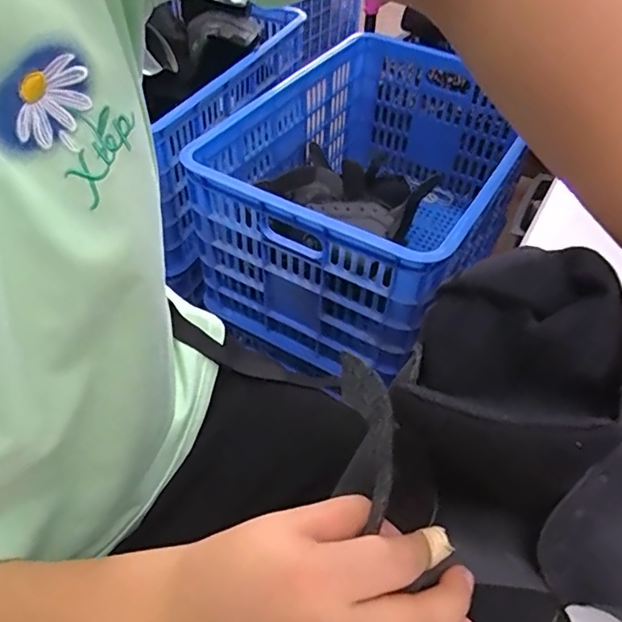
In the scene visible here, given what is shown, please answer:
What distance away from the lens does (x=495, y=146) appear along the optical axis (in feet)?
3.388

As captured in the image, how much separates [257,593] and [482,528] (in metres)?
0.112

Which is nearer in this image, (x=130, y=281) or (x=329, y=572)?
(x=329, y=572)

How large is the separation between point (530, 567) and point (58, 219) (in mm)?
264

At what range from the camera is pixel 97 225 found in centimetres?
23.4

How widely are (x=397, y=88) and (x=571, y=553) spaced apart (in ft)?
3.232

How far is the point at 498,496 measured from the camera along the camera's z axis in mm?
254

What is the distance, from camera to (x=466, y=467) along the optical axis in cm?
25.8

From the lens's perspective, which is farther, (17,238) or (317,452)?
(317,452)

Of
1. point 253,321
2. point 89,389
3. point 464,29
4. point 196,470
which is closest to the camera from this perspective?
point 464,29

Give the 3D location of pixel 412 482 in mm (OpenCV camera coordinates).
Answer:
(52, 87, 269)

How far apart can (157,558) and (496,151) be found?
98.8cm

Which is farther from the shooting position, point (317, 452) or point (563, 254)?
point (317, 452)

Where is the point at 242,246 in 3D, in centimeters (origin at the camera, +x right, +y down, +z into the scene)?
(-10.2, -9.6, 79.5)

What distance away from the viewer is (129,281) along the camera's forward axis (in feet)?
0.863

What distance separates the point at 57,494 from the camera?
0.297 metres

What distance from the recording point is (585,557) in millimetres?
248

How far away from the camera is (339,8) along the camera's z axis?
1060 millimetres

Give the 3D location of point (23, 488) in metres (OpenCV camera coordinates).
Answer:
(-0.146, 0.090, 0.270)

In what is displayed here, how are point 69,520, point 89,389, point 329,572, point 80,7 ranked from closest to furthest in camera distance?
point 80,7 < point 329,572 < point 89,389 < point 69,520

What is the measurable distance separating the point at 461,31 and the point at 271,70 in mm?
852

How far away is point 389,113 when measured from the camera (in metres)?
1.095

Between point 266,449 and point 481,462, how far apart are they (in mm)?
324
